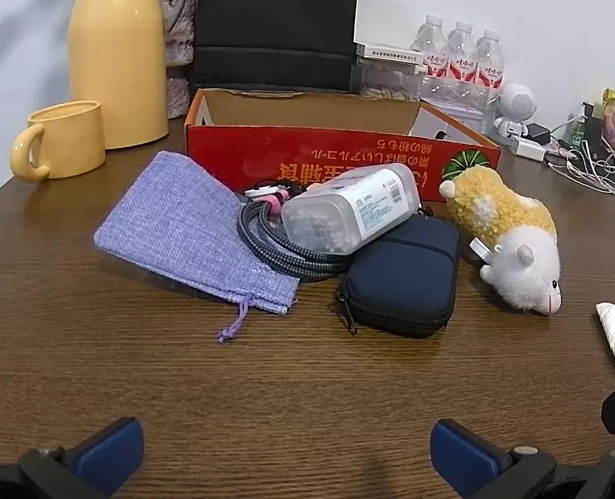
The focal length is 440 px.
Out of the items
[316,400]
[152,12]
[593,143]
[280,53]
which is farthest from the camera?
[593,143]

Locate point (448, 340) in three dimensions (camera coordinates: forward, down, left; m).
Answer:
(0.266, 0.056, -0.090)

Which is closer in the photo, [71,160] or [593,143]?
[71,160]

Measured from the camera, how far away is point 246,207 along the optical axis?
32.7 cm

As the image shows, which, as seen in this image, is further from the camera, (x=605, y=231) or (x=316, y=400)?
(x=605, y=231)

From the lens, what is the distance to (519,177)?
61.7cm

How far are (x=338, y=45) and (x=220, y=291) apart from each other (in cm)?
54.7

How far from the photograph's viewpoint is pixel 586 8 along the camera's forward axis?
73.0 cm

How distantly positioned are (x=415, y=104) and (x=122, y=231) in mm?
503

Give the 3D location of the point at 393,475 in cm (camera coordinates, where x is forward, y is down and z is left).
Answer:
(17.9, 10.2, -4.0)

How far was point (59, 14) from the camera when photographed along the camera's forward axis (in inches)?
26.37

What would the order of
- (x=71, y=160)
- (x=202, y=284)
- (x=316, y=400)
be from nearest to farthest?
(x=316, y=400) < (x=202, y=284) < (x=71, y=160)

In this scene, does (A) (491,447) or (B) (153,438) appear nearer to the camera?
(A) (491,447)

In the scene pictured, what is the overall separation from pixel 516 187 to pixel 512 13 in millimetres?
461

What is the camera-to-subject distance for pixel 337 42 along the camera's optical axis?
0.665 meters

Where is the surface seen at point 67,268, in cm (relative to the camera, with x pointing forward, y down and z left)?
(30.1, 0.9, 18.2)

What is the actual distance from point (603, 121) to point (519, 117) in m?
0.256

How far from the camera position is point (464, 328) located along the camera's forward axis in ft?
0.915

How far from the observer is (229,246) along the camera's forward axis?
292 mm

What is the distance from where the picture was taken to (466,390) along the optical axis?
0.751 feet

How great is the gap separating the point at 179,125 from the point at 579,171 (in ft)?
2.360

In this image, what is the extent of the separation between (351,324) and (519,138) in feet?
2.239

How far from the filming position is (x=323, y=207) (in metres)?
0.285
